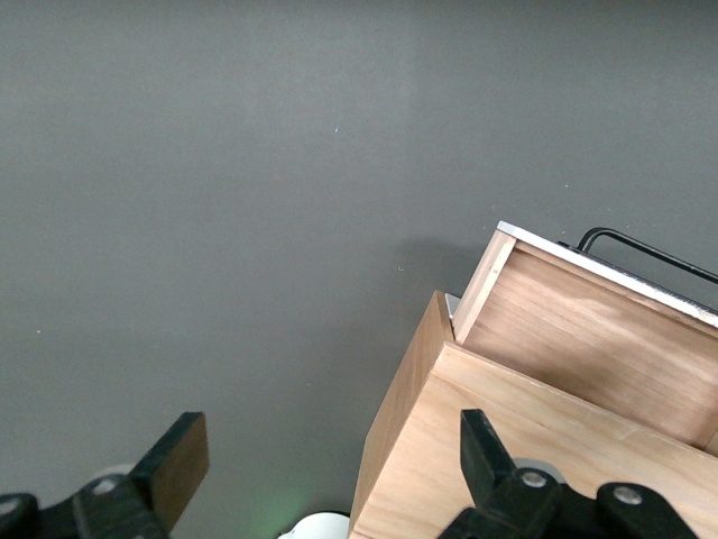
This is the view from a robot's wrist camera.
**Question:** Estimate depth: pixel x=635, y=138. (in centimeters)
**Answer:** 53.3 centimeters

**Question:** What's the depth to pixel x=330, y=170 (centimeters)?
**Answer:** 58.5 centimeters

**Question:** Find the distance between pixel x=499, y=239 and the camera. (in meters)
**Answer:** 0.433 meters

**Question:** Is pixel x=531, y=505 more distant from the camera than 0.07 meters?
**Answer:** yes

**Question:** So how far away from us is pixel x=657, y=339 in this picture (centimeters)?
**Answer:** 45.8 centimeters

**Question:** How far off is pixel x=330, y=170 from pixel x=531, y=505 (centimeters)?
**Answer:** 53.1 centimeters

